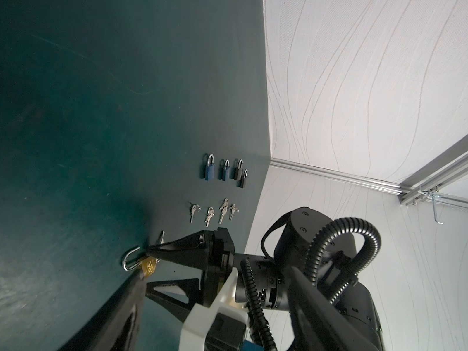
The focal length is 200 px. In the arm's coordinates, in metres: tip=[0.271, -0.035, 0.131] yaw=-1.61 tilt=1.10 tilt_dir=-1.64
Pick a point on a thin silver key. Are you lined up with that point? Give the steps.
Thin silver key: pixel (225, 204)
Spot straight below the gripper: (57, 204)
Offset right in the image ≈ 0.302 m
Offset up in the image ≈ -0.207 m
Image right, in the arm's axes = (cos(yaw), sin(yaw)) = (cos(-1.61), sin(-1.61)) = (-0.039, -0.999)
Image up, in the arm's axes = (-sin(yaw), cos(yaw)) = (0.999, -0.039)
Move = offset right · image right + offset up · image up = 0.302 · (-0.039, -0.999) + (-0.207) · (0.999, -0.039) = (-0.219, -0.294) m
New position = tip + move = (0.271, -0.035) + (-0.219, -0.294) = (0.052, -0.329) m
Length of the move = √((-0.219)² + (-0.294)²) = 0.367 m
Lined up (within 0.02 m)? 0.367 ≥ 0.02, so no
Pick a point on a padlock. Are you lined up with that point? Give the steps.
Padlock: pixel (209, 170)
Spot straight below the gripper: (57, 204)
Offset right in the image ≈ 0.214 m
Offset up in the image ≈ -0.076 m, ignoring height (the point only appears above the landing spot because of the viewpoint)
Image right, in the arm's axes = (cos(yaw), sin(yaw)) = (cos(-1.61), sin(-1.61)) = (-0.039, -0.999)
Image up, in the arm's axes = (-sin(yaw), cos(yaw)) = (0.999, -0.039)
Move = offset right · image right + offset up · image up = 0.214 · (-0.039, -0.999) + (-0.076) · (0.999, -0.039) = (-0.084, -0.211) m
New position = tip + move = (0.271, -0.035) + (-0.084, -0.211) = (0.187, -0.246) m
Length of the move = √((-0.084)² + (-0.211)²) = 0.227 m
Lined up (within 0.02 m)? 0.227 ≥ 0.02, so no
